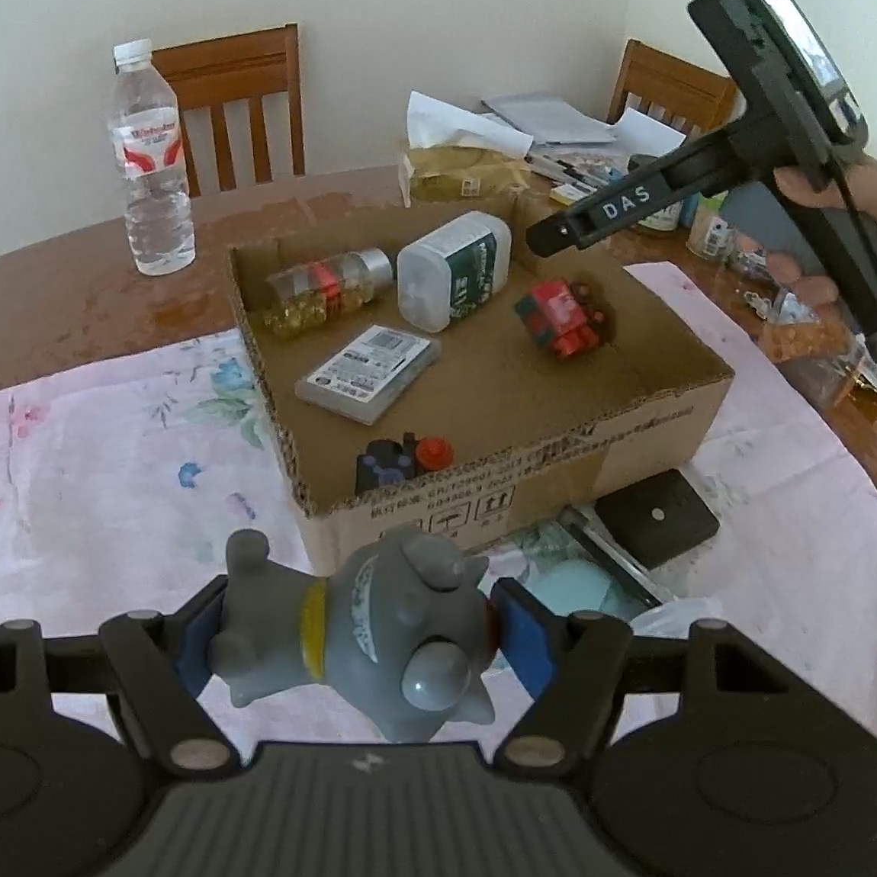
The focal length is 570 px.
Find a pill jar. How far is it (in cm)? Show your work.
Position in the image: (332, 287)
Opposite edges: (312, 261), (336, 318)
Apparent size = √((336 − 312)² + (318 − 261)²) = 62 px
True size ≈ 4.3 cm
Depth = focal length × true size / apparent size = 570 × 4.3 / 62 = 39.5 cm
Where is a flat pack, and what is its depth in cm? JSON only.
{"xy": [369, 374], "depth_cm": 34.1}
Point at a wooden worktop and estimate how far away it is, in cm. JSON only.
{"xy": [84, 275], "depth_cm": 50.1}
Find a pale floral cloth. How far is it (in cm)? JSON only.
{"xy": [30, 489], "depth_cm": 32.0}
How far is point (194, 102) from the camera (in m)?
0.980
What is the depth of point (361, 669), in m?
0.121
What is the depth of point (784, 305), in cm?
38.8
